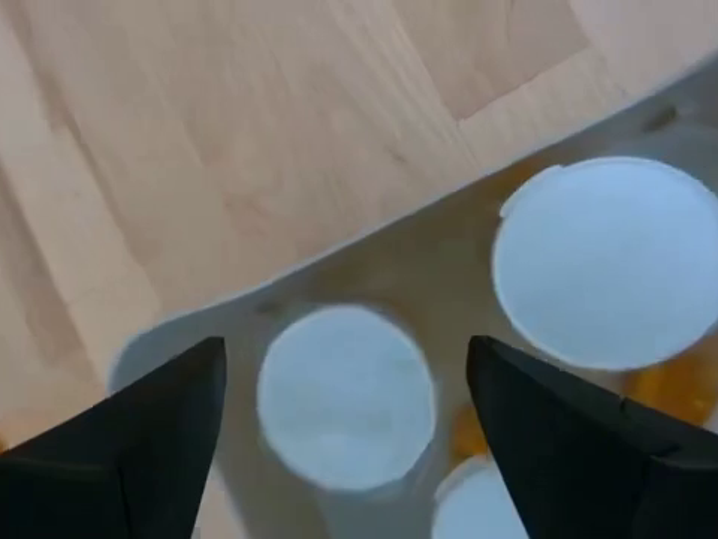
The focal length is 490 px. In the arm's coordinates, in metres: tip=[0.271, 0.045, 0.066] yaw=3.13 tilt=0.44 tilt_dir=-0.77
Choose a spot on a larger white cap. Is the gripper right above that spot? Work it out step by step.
Larger white cap: pixel (615, 262)
Going straight down, the gripper lands at: (354, 345)
Gap right in the image ≈ 0.055 m
Gap up in the image ≈ 0.022 m
Image right, in the arm's axes = (cos(yaw), sin(yaw)) = (cos(3.13), sin(3.13)) = (-1.000, 0.012)
Image up, in the arm's axes = (-sin(yaw), cos(yaw)) = (-0.012, -1.000)
Move = gap right * image right + gap up * image up = 0.055 * (-1.000, 0.012) + 0.022 * (-0.012, -1.000) = (-0.055, -0.021) m
Target = tip + move = (0.271, 0.045) + (-0.055, -0.021) = (0.216, 0.024) m
Length of the move = sqrt((-0.055)^2 + (-0.021)^2) = 0.059 m
Lined up (within 0.02 m)? 0.059 >= 0.02, so no
